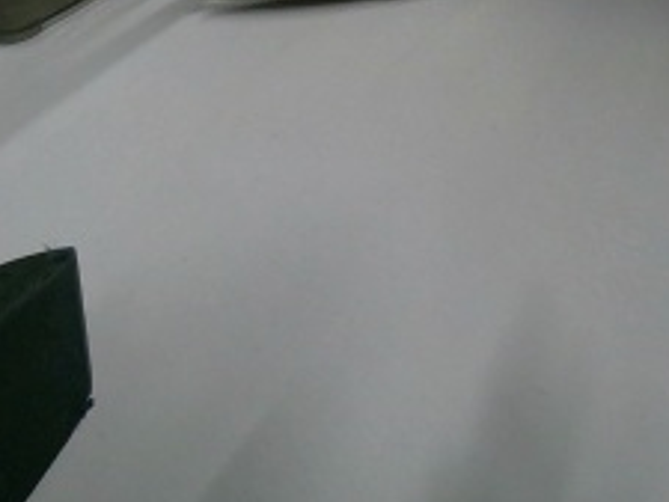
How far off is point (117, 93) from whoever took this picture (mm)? 198 millimeters
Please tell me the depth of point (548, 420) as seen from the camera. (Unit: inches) 5.7 inches
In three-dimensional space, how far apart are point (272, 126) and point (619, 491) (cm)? 13.3 centimeters
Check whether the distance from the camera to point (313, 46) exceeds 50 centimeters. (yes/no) No
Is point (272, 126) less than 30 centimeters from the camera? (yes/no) Yes
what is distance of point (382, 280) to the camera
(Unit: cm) 16.5 centimeters
